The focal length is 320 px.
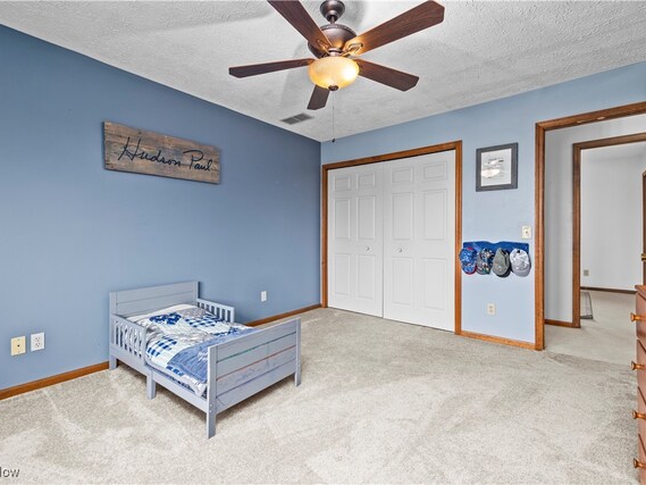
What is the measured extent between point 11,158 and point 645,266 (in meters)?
7.97

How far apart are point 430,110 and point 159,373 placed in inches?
137

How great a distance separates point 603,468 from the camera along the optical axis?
4.99 feet

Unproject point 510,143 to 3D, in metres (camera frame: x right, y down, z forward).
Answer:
(1.83, -0.97, 3.20)

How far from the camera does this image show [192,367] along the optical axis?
1.85m

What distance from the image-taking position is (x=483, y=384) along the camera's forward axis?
2355 mm

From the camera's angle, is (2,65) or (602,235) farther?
(602,235)

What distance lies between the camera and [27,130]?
2.17 meters

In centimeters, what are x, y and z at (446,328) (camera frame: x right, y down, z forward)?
(137, 96, 364)

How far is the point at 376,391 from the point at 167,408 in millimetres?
1355

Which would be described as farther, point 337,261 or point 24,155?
point 337,261

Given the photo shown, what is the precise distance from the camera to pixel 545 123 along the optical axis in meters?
3.02

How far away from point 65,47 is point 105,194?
1.06 meters

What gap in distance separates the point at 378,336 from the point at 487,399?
1384 mm

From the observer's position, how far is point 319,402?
2086 millimetres

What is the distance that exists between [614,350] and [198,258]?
402cm

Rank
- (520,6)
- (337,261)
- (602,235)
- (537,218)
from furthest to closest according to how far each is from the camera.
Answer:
(602,235) → (337,261) → (537,218) → (520,6)

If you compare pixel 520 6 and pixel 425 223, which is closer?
pixel 520 6

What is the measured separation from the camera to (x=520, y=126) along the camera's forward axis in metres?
3.15

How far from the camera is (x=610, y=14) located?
6.55ft

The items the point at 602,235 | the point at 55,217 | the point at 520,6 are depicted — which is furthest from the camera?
the point at 602,235

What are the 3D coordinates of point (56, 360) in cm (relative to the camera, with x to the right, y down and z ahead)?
(-192, 85, 231)

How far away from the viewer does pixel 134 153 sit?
105 inches
